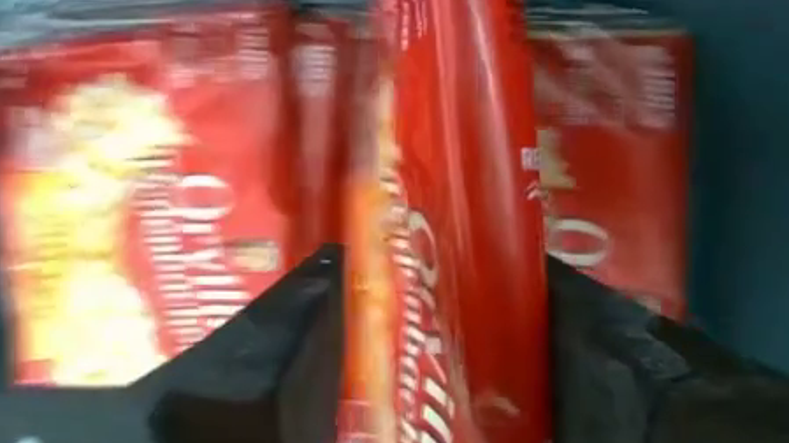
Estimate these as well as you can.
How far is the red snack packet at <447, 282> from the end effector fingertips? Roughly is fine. ~3cm
